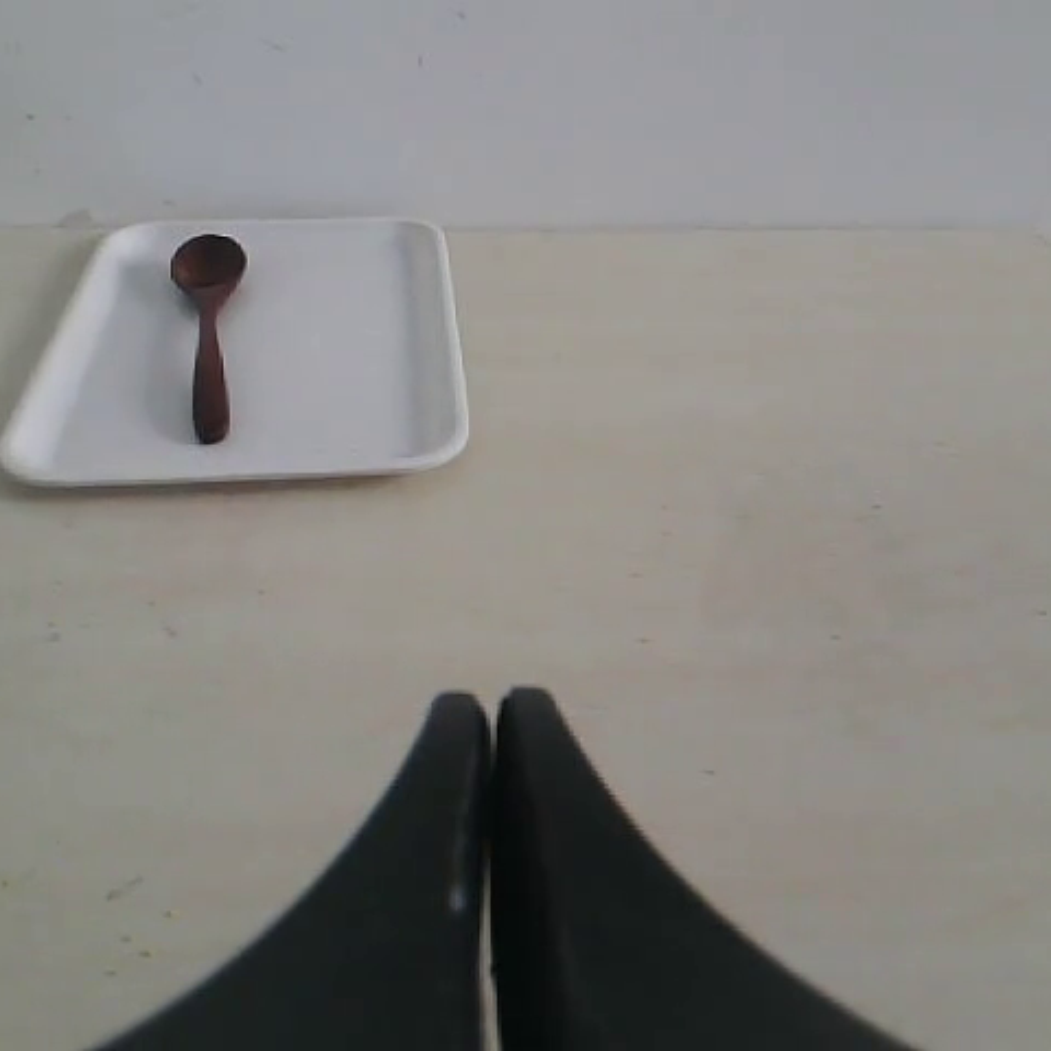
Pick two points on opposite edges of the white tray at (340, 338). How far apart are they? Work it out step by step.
Physical size ≈ 19.5 cm
Edge pixels: (44, 356), (457, 344)
Size in pixels = √((457 − 44)² + (356 − 344)²) = 413 px
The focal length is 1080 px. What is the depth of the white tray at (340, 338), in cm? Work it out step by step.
Distance from the camera = focal length × physical size / size in pixels = 1080 × 19.5 / 413 = 51.0 cm
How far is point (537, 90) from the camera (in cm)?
61.6
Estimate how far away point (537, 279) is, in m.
0.612
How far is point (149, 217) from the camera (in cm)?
65.8
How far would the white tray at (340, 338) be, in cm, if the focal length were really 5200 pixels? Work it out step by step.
Distance from the camera = focal length × physical size / size in pixels = 5200 × 19.5 / 413 = 245.5 cm
